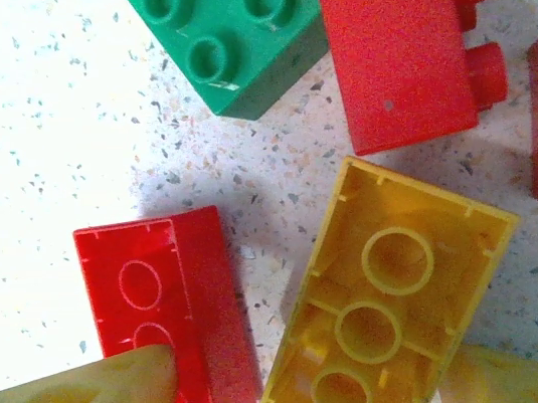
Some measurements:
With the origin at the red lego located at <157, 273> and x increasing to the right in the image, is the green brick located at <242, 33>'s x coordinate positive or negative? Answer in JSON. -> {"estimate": "positive"}
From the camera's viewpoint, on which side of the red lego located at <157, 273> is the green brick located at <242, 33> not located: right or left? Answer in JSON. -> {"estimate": "left"}
